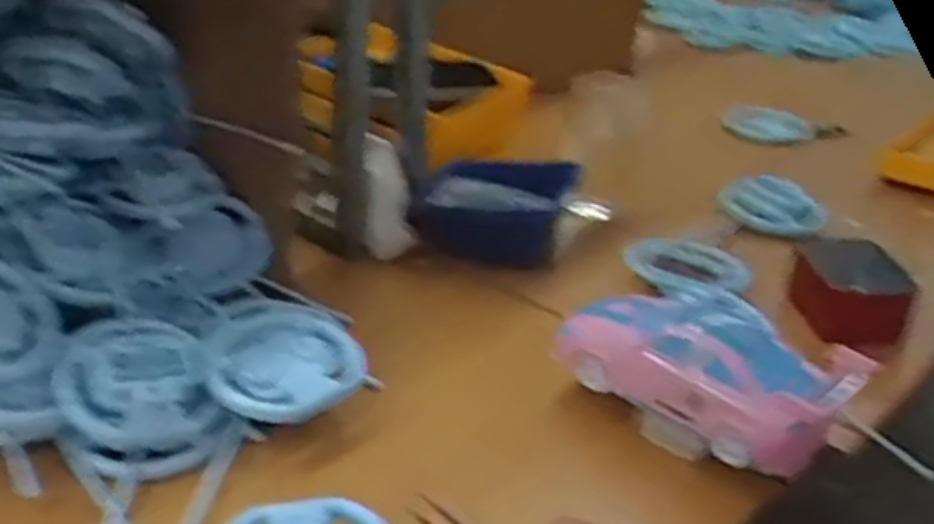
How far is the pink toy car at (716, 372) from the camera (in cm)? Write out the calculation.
Endpoints: (565, 319), (826, 436)
Physical size ~ 19.1 cm
Size in the image = sqrt((826 - 565)**2 + (436 - 319)**2) = 286 px
Focal length ~ 970 px
Depth = focal length * physical size / size in the image = 970 * 19.1 / 286 = 64.8 cm
